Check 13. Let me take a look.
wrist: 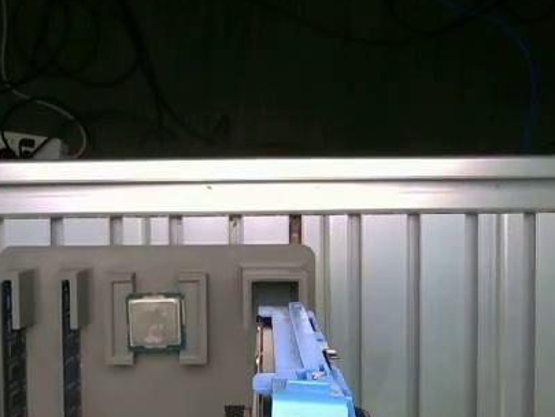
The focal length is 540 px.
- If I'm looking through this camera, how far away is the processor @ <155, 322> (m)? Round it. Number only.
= 0.34
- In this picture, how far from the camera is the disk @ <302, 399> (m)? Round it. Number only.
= 0.13
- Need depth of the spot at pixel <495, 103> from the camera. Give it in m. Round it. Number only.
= 1.22
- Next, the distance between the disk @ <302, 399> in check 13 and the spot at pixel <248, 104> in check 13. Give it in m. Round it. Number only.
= 1.11
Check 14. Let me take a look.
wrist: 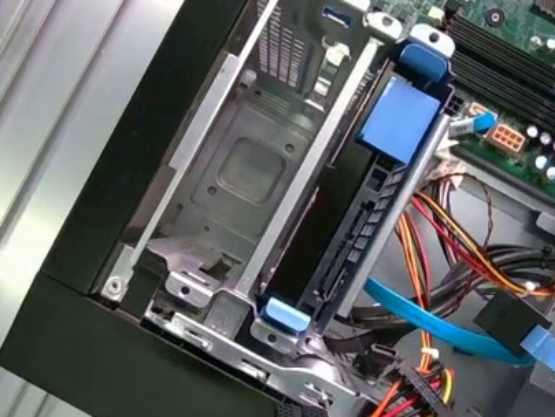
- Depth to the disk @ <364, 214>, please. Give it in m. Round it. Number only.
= 0.21
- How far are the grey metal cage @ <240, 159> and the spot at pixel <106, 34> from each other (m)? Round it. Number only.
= 0.12
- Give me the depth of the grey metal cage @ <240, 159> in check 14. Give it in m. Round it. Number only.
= 0.36
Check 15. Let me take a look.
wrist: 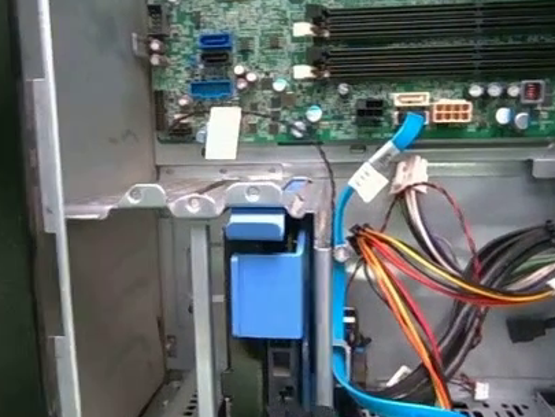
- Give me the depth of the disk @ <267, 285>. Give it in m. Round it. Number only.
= 0.17
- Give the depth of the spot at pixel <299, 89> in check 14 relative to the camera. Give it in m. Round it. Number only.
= 0.34
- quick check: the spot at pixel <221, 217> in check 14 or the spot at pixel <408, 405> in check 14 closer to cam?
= spot at pixel <408, 405> in check 14
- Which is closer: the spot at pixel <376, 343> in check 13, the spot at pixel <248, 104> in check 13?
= spot at pixel <376, 343> in check 13
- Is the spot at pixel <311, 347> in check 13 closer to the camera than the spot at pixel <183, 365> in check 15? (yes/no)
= yes
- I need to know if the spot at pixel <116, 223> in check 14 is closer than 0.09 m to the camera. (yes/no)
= no
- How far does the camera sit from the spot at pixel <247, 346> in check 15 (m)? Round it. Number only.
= 0.17
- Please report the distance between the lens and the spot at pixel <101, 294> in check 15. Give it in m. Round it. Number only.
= 0.24
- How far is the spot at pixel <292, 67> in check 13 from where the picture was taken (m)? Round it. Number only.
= 1.20
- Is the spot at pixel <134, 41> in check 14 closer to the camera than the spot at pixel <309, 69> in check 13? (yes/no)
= yes
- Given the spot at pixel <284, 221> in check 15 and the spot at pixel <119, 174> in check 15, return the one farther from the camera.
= spot at pixel <119, 174> in check 15
